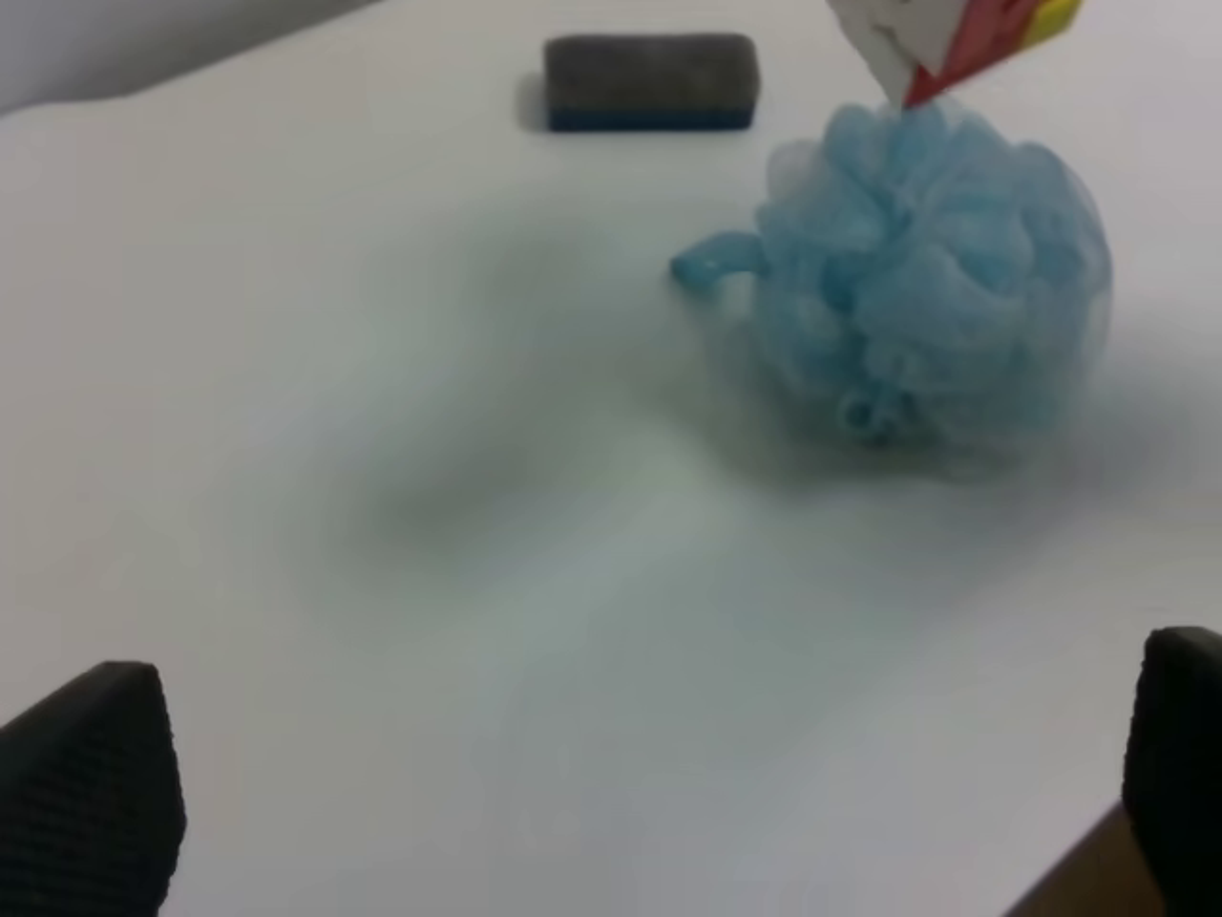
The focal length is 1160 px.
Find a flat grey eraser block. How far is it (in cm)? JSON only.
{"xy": [648, 81], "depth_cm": 60.6}
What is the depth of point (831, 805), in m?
0.391
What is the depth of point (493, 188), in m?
0.583
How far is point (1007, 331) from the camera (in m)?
0.437
